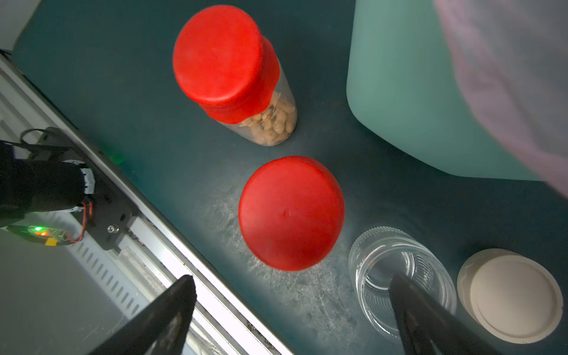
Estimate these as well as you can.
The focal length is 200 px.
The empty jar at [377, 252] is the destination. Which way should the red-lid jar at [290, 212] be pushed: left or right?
right

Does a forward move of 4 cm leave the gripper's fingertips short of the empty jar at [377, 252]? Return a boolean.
True

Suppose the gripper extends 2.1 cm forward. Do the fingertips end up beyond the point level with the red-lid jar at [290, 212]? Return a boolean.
False

